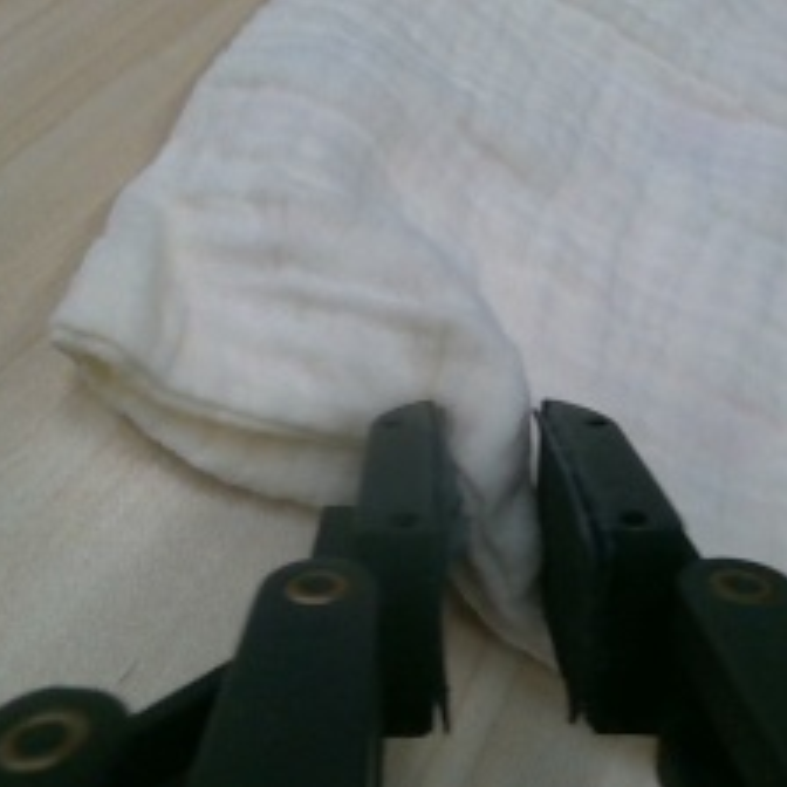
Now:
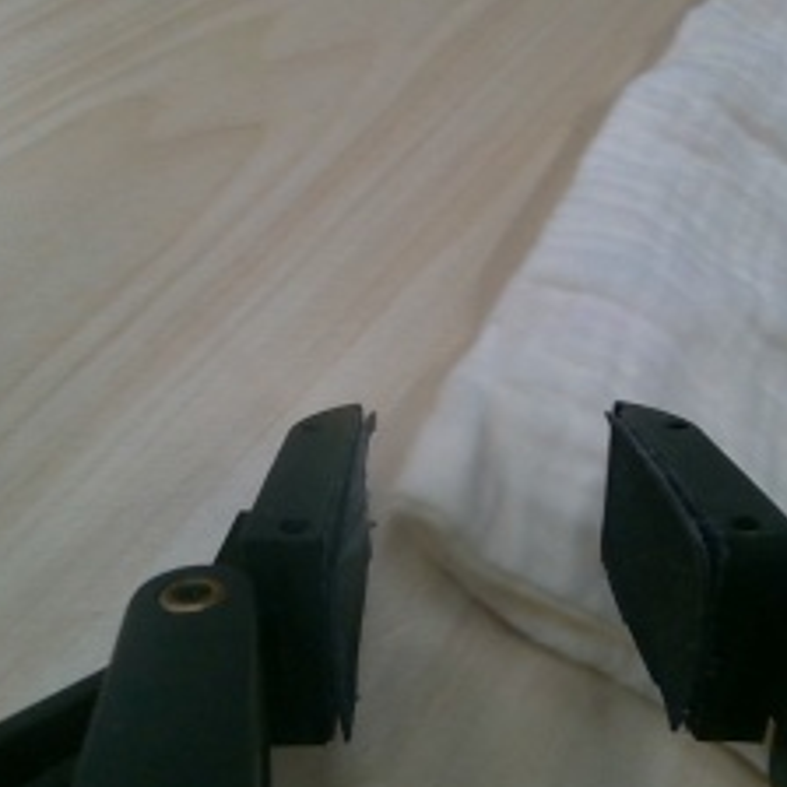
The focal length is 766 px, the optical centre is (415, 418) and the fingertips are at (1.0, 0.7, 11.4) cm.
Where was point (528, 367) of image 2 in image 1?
[199, 169]
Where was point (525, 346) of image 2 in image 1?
[202, 152]
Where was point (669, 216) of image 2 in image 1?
[379, 19]
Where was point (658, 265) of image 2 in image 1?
[353, 55]
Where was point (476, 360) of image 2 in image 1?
[151, 177]
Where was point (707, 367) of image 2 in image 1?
[407, 167]
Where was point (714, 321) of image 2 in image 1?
[419, 120]
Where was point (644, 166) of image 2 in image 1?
out of view
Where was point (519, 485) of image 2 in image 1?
[204, 304]
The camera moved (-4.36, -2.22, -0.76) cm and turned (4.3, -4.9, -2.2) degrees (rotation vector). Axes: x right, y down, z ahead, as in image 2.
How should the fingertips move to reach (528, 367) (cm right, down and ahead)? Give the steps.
Same point in image 1: (199, 169)
Lens distortion: small
With the camera's turn undone = (199, 169) rotated by (-4.3, 4.9, 2.2) degrees = (280, 229)
Disparity in x = 280 - 528 = -248 px
Pixels from centre = 280 - 415 = -135 px
Depth = (focal length * move right - pixels from centre * move ahead) / disparity = (766 * (-4.36) - (-135) * (-0.76)) / (-248) = (-3339.76 - 102.6) / (-248) = -3442.36 / (-248) = 13.9 cm
Right of the camera = (x - centre x) * depth / focal length = (528 - 415) * 13.9 / 766 = 2.1 cm
Down from the camera = (y - centre y) * depth / focal length = (367 - 418) * 13.9 / 766 = -0.9 cm
Offset = (right, down, depth) - fingertips = (2.1, -0.9, 13.9) - (1.0, 0.7, 11.4) = (1.1, -1.6, 2.5) cm
Between the fingers? no
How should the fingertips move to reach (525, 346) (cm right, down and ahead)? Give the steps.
Same point in image 1: (202, 152)
Lens distortion: small
With the camera's turn undone = (202, 152) rotated by (-4.3, 4.9, 2.2) degrees = (284, 213)
Disparity in x = 284 - 525 = -241 px
Pixels from centre = 284 - 415 = -131 px
Depth = (focal length * move right - pixels from centre * move ahead) / disparity = (766 * (-4.36) - (-131) * (-0.76)) / (-241) = (-3339.76 - 99.56) / (-241) = -3439.32 / (-241) = 14.3 cm
Right of the camera = (x - centre x) * depth / focal length = (525 - 415) * 14.3 / 766 = 2.1 cm
Down from the camera = (y - centre y) * depth / focal length = (346 - 418) * 14.3 / 766 = -1.3 cm
Offset = (right, down, depth) - fingertips = (2.1, -1.3, 14.3) - (1.0, 0.7, 11.4) = (1.1, -2.0, 2.9) cm
Between the fingers? no
